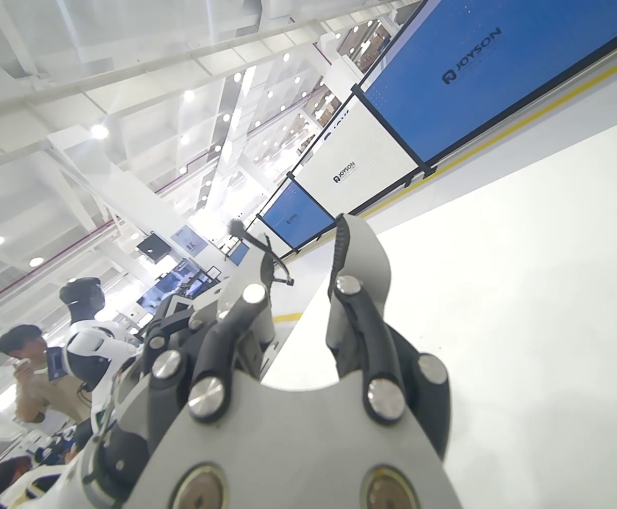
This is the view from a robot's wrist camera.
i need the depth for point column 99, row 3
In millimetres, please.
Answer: roughly 4024 millimetres
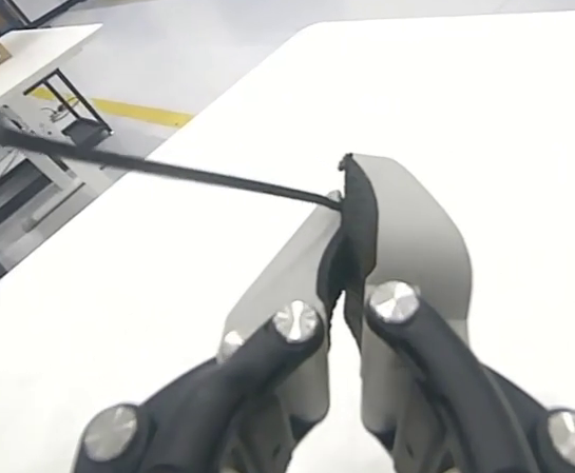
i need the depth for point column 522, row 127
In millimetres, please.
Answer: roughly 307 millimetres
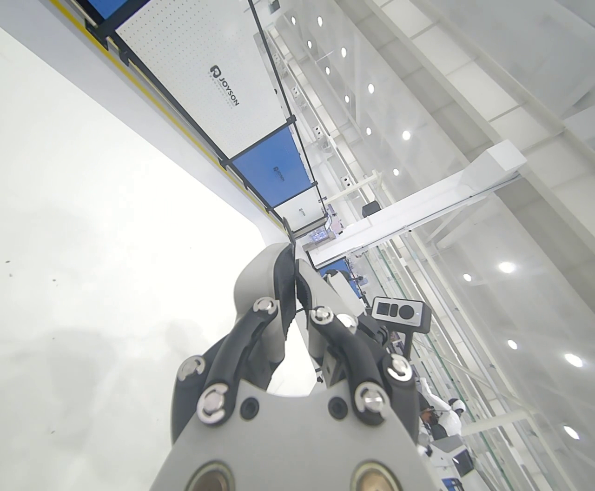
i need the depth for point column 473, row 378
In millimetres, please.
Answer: roughly 5438 millimetres
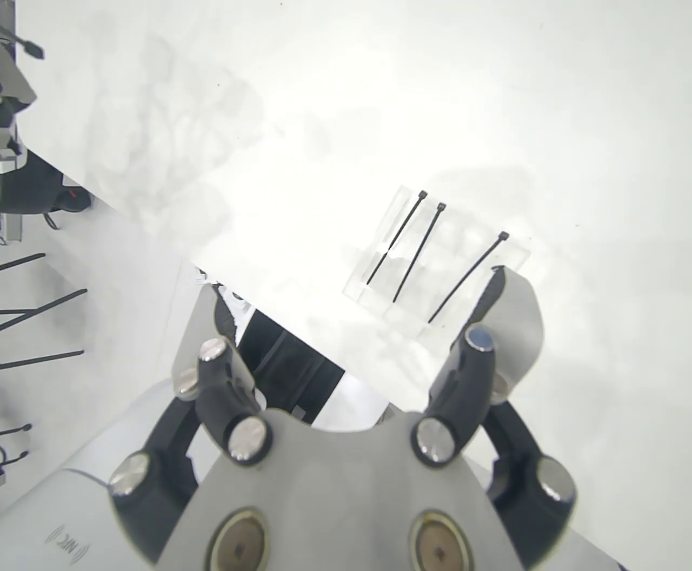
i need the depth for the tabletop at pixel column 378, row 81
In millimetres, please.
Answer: roughly 195 millimetres
